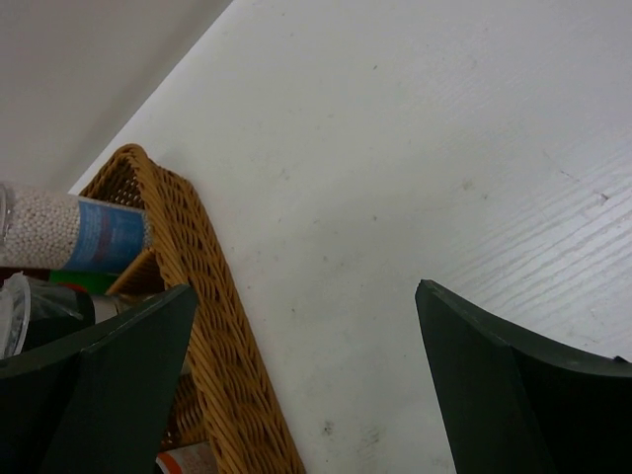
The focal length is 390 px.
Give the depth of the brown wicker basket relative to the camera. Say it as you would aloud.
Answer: Twenty-three centimetres.
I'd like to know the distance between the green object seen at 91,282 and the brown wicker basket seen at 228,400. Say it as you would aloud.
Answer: Nineteen centimetres.
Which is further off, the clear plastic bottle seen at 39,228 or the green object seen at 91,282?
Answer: The green object.
